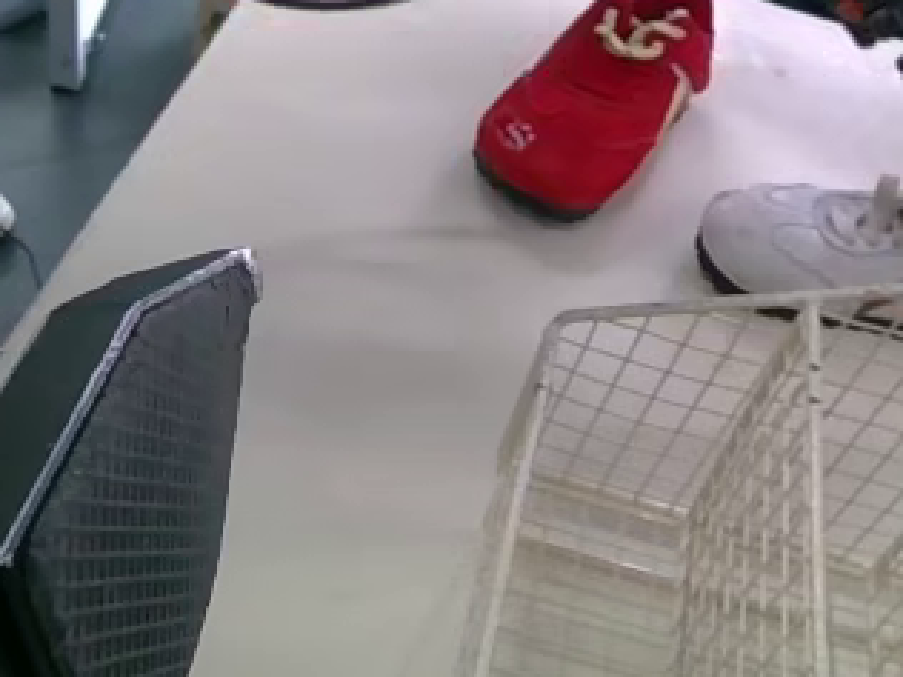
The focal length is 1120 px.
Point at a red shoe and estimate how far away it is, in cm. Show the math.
Position in the image: (590, 112)
Edge pixels: (557, 43), (656, 142)
Size in pixels = √((656 - 557)² + (142 - 43)²) = 140 px
True size ≈ 7.0 cm
Depth = focal length · true size / size in pixels = 1120 · 7.0 / 140 = 56.0 cm
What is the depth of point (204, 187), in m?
0.487
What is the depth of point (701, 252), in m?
0.529
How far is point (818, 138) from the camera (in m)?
0.639
